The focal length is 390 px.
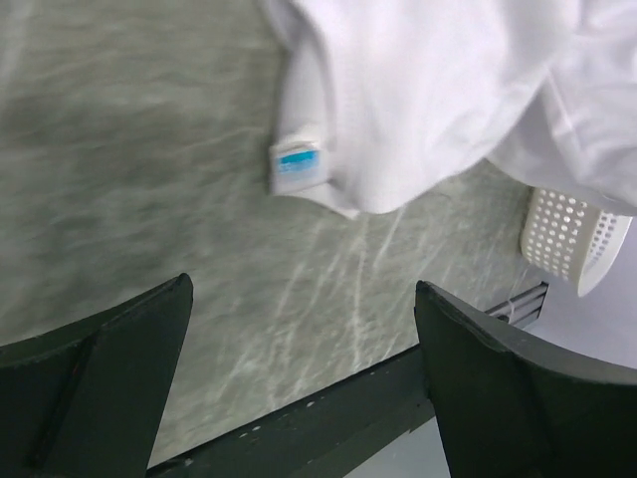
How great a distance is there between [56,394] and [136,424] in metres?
0.039

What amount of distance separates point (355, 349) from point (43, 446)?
0.286 m

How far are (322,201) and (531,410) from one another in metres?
0.193

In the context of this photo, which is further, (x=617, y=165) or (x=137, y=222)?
(x=617, y=165)

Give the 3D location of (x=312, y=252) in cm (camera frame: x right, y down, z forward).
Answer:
(-0.3, 0.7, 26.4)

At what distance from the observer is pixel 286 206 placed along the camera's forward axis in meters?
0.236

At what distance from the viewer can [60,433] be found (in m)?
0.075

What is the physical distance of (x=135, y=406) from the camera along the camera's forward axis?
0.105 meters

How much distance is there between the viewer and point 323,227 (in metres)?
0.264

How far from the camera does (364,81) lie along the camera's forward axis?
0.636ft

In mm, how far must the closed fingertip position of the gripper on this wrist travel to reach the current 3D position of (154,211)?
85

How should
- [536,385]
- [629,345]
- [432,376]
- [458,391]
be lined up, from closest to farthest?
[536,385], [458,391], [432,376], [629,345]

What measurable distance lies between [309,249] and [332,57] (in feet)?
0.402

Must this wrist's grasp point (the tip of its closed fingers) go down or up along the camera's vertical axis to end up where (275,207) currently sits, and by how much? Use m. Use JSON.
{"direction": "up", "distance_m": 0.038}

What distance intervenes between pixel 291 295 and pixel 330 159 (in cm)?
9.9

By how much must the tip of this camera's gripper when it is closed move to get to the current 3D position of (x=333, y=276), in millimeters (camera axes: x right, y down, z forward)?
(18, 8, 138)

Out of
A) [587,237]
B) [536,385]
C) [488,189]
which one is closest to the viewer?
[536,385]

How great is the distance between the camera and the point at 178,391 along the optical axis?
22.5 cm

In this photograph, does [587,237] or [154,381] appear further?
[587,237]

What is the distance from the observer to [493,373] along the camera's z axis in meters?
0.082

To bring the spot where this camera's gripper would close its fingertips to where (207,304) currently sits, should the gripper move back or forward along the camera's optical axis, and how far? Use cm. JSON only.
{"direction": "forward", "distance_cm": 7.1}

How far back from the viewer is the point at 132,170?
0.560 feet

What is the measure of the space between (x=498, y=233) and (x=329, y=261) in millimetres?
290

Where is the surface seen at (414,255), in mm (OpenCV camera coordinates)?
(89, 13, 356)

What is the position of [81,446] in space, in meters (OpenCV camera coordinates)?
(-0.050, 0.043, 0.081)

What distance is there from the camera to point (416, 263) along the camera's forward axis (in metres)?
0.363

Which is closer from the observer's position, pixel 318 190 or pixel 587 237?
pixel 318 190
